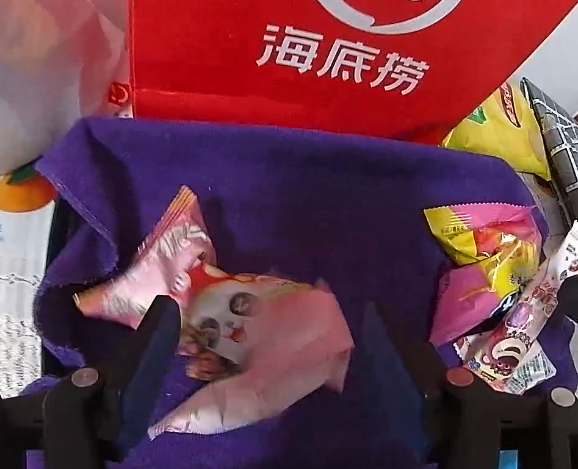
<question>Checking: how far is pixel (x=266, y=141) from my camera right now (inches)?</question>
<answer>8.6</answer>
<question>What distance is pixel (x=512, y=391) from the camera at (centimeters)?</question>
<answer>20.8</answer>
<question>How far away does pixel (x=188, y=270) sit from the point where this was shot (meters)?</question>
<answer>0.156</answer>
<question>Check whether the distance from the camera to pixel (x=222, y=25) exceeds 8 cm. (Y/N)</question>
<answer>Y</answer>
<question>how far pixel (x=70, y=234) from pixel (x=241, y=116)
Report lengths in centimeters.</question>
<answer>11.8</answer>
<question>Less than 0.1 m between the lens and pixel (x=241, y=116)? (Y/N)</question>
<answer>N</answer>
